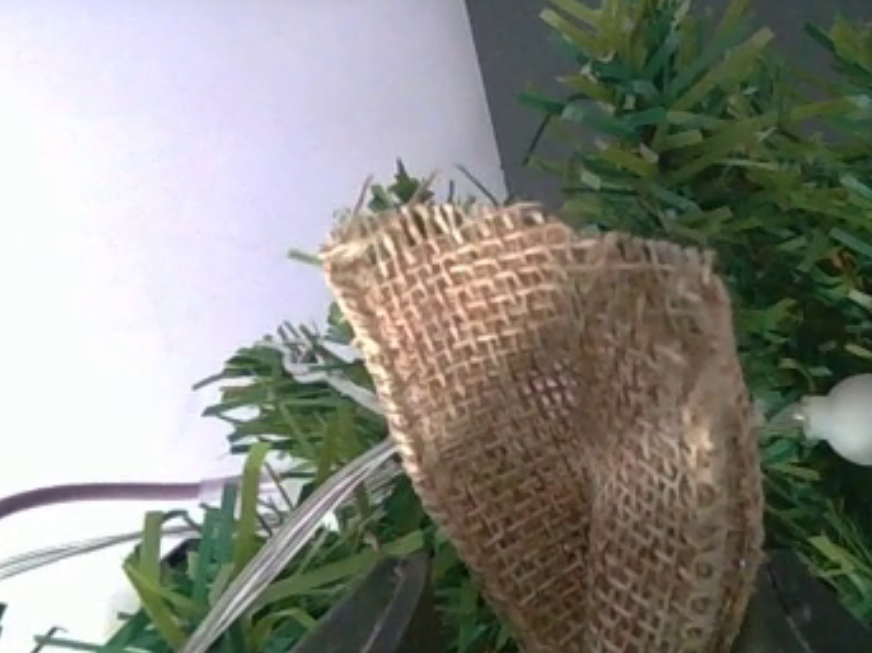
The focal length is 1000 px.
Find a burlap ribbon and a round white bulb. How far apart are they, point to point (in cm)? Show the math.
Burlap ribbon: at (552, 367), depth ≈ 9.3 cm
Round white bulb: at (863, 417), depth ≈ 16.6 cm
Offset in the image plane ≈ 5.4 cm
Depth offset = 16.6 - 9.3 = 7.3 cm
Straight-line distance = sqrt(offset in the image plane^2 + depth offset^2) = sqrt(5.4^2 + 7.3^2) = 9.1 cm
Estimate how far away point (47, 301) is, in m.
0.716
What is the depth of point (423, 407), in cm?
9.4
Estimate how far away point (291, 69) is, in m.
0.844
